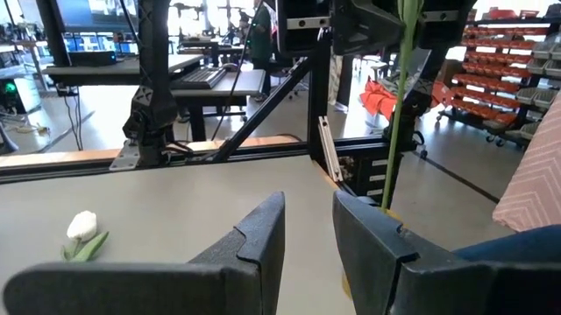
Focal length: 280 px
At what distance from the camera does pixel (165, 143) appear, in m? Roughly 0.605 metres
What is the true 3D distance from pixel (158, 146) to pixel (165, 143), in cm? Roughly 1.9 centimetres
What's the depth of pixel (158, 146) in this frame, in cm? Roughly 59.1 centimetres
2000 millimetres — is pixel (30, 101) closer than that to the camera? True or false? False
